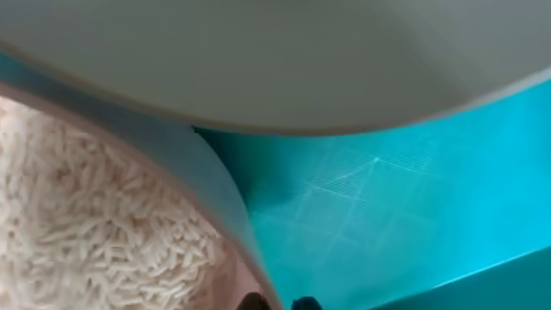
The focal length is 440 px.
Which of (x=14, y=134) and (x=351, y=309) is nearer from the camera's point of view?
(x=14, y=134)

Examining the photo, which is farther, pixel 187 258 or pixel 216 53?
pixel 187 258

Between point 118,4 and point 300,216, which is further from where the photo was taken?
point 300,216

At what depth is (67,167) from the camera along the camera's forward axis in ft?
0.358

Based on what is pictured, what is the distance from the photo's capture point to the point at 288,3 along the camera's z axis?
0.080 m

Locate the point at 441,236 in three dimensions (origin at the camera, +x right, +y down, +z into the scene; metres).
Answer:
(0.048, 0.024, 0.124)

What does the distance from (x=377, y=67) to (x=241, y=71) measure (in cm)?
2.1

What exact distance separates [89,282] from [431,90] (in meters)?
0.102

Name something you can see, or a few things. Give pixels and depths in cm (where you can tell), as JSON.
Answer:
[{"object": "small pink dish", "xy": [239, 222]}, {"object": "rice", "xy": [12, 239], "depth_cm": 11.4}]

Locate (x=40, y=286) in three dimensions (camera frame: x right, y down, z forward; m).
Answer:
(-0.063, 0.036, 0.118)

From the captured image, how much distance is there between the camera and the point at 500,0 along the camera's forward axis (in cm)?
6.5

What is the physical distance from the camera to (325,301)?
5.32 inches

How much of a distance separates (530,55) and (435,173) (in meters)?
0.060

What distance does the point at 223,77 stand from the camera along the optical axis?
0.202 feet

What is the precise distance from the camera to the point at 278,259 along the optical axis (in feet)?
0.419

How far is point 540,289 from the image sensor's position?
0.123 m

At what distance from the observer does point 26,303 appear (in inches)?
4.65

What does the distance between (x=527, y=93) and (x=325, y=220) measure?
6.0 cm
